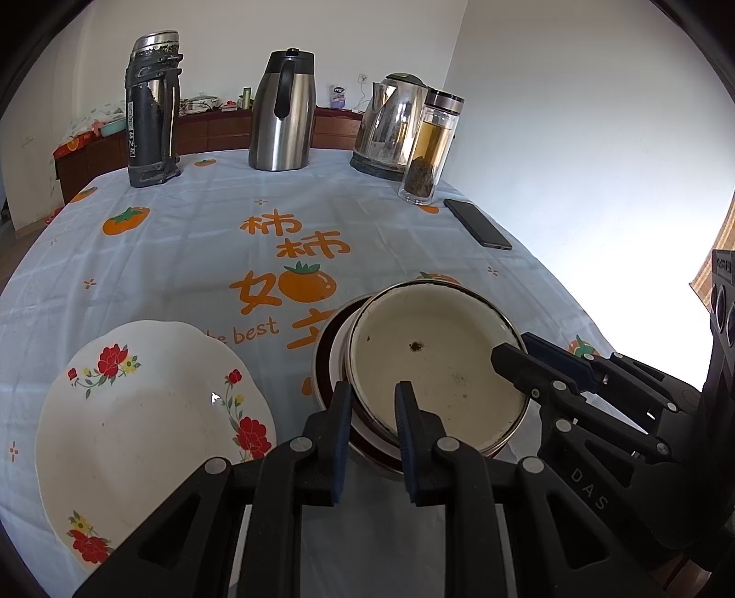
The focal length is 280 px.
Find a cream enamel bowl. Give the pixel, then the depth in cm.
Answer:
(437, 368), 17.2 cm

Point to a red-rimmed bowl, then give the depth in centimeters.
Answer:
(328, 363), 14.4 centimeters

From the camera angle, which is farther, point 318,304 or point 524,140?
point 524,140

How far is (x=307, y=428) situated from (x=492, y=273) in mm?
352

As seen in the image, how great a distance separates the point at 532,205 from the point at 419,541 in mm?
1878

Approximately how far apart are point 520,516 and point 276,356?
0.630 feet

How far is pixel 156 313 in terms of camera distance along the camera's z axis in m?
0.206

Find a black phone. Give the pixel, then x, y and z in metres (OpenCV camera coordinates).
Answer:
[477,223], at (0.192, -0.168, 0.464)

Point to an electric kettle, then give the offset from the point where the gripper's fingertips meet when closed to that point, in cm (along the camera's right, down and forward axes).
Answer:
(391,124), offset (4.3, -43.7, 36.1)

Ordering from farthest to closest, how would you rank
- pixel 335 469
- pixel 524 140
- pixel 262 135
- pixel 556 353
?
pixel 524 140
pixel 262 135
pixel 556 353
pixel 335 469

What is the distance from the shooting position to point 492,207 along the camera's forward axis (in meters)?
1.836

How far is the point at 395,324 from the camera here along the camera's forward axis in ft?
0.573

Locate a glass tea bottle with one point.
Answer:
(431, 147)

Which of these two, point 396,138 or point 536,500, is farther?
point 396,138

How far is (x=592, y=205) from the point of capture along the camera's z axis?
3.546 feet

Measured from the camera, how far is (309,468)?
0.236 ft

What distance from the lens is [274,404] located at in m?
0.180

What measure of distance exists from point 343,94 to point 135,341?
8.552 feet

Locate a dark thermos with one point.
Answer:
[152,111]

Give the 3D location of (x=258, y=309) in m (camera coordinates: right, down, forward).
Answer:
(-0.099, -0.007, 0.235)

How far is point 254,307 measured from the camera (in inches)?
9.30

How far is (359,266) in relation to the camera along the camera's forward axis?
12.10 inches

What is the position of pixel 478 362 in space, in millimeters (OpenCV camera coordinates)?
(67, 28, 165)
